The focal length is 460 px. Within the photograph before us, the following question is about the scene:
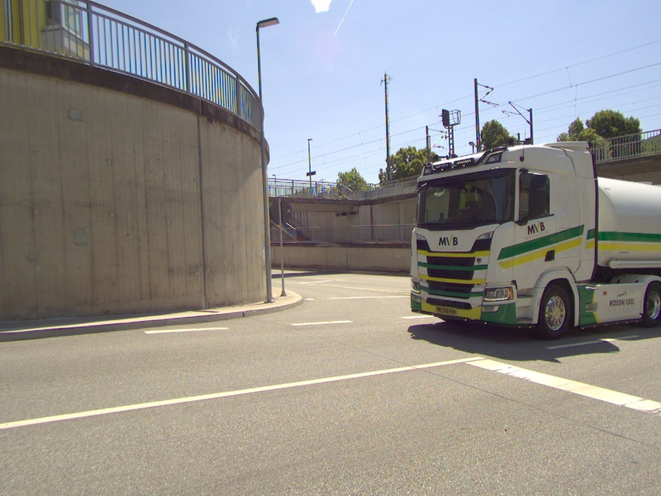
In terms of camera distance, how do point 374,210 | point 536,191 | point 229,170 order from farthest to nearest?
point 374,210 > point 229,170 > point 536,191

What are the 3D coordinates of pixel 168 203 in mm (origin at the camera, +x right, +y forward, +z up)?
(-3642, 10051, 956)

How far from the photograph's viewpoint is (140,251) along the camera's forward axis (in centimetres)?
939

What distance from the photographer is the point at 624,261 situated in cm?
1024

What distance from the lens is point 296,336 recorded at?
8.17 m

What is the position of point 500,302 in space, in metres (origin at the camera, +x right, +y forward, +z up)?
(3.07, 8.56, -0.95)

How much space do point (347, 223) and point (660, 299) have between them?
1168 inches

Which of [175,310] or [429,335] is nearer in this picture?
[429,335]

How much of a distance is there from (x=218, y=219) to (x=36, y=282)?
4.64 metres

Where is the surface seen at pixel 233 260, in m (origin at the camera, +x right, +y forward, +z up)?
(-2.65, 12.27, -0.34)

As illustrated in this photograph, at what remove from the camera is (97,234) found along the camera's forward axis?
8653 millimetres

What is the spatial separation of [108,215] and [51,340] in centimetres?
273

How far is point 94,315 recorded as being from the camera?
8553 mm

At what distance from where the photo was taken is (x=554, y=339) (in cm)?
858

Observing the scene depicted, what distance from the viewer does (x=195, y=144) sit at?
10855mm

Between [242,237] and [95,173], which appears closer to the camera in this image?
[95,173]

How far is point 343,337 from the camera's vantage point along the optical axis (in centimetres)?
824

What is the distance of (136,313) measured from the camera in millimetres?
9270

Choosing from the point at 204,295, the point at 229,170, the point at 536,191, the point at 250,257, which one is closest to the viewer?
the point at 536,191

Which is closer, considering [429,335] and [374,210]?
[429,335]

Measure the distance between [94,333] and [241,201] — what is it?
6.20 metres

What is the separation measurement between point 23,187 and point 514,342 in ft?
29.4

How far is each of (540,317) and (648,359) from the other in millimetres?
1684
